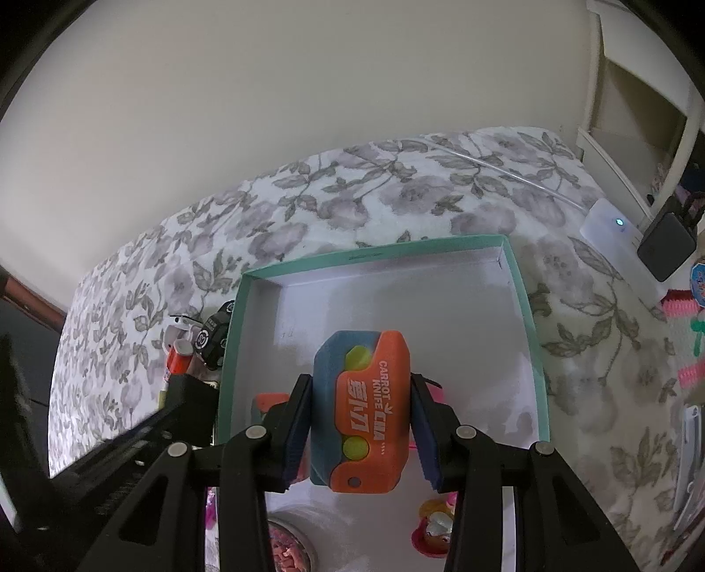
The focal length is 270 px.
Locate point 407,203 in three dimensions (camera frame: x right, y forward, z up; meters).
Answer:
(0.052, 0.260, 0.110)

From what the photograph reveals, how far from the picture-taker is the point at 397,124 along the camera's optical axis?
30.7cm

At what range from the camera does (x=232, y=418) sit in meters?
0.194

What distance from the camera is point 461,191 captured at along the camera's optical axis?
0.819 ft

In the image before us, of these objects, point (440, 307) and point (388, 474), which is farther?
point (440, 307)

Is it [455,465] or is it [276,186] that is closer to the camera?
[455,465]

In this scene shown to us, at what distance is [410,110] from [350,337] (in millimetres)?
337

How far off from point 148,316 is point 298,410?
0.353 metres

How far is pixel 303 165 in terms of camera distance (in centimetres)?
34.1

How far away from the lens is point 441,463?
2.68 inches

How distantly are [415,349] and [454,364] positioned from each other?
31 mm

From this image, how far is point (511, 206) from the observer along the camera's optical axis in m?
0.227

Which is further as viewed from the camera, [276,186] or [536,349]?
[276,186]

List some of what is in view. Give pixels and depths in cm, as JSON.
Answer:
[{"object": "lid", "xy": [525, 334], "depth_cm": 16.2}]

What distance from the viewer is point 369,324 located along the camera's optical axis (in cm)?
21.3

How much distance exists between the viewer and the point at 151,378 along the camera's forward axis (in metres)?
0.260

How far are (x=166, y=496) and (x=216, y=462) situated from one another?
0.073ft

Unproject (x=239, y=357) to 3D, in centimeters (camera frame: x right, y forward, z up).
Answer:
(-10.1, 21.7, -4.1)
